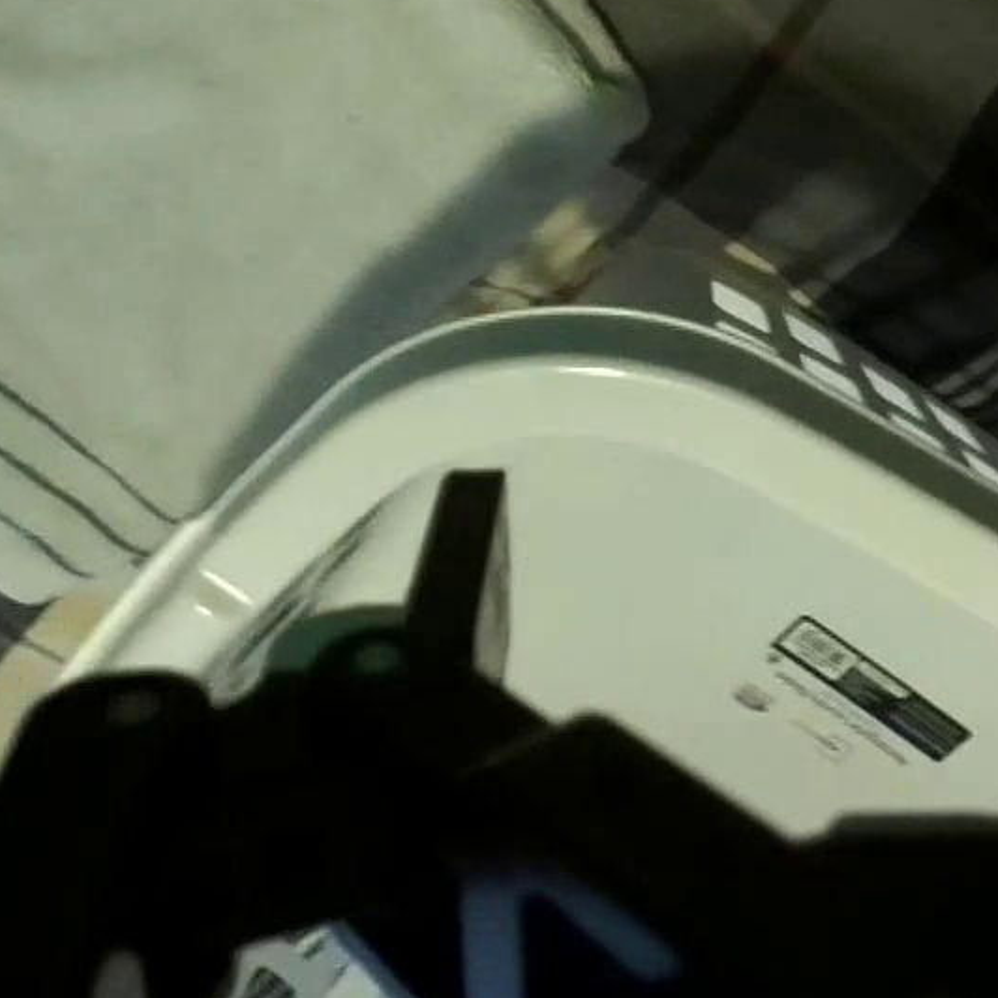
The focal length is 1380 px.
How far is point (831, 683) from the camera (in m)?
0.633
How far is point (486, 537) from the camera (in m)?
0.141
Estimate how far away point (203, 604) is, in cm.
34.3
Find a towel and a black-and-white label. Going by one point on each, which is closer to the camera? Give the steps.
Towel: pixel (190, 90), depth ≈ 52.0 cm
Black-and-white label: pixel (875, 691), depth ≈ 63.1 cm
Compare the depths: 52.0 < 63.1
Closer: towel
